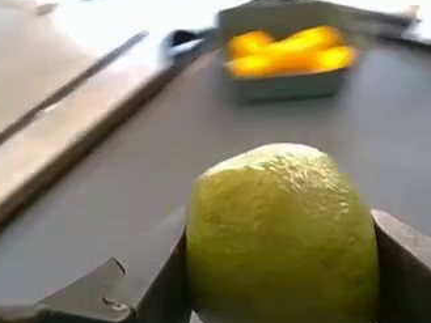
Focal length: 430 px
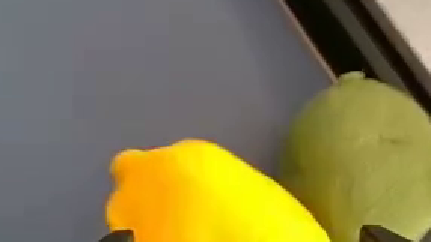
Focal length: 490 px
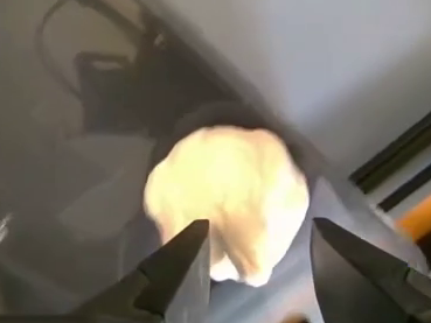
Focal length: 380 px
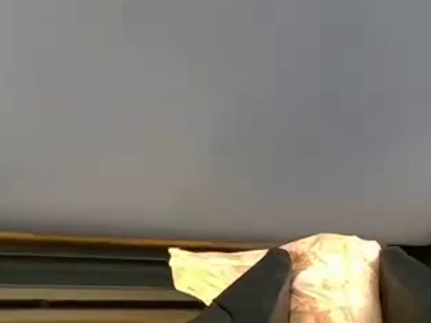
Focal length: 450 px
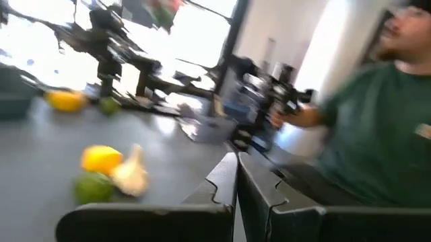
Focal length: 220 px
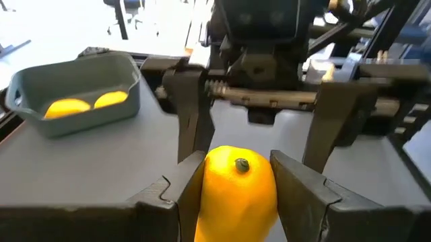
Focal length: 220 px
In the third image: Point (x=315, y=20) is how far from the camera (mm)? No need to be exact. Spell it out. one hundred sixty-four millimetres
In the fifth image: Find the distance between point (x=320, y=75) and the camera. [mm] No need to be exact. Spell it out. two thousand fifty-one millimetres
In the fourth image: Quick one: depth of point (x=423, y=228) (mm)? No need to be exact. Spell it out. one hundred eighty-four millimetres
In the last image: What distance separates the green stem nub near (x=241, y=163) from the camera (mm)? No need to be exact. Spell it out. ninety millimetres
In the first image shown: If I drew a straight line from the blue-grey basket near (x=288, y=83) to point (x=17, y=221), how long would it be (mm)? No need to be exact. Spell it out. three hundred sixty-eight millimetres
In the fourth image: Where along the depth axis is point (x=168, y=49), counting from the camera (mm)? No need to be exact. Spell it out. one hundred twenty-three millimetres
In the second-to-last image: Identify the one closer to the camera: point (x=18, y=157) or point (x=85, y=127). point (x=18, y=157)
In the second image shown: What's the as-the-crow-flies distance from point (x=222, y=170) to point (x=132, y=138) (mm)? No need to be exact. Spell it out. fifty-eight millimetres
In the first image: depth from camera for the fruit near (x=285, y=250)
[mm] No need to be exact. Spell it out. eighty-two millimetres
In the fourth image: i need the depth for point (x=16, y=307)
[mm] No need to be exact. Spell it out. one hundred sixty millimetres
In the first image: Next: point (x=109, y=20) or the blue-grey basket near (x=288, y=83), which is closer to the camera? the blue-grey basket near (x=288, y=83)
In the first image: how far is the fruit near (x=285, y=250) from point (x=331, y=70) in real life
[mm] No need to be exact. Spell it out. five hundred fifteen millimetres
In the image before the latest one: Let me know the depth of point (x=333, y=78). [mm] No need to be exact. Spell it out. two thousand eighteen millimetres
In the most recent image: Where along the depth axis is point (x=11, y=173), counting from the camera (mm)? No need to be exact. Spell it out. three hundred thirty-three millimetres
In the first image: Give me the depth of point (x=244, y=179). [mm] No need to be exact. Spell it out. eighty-nine millimetres
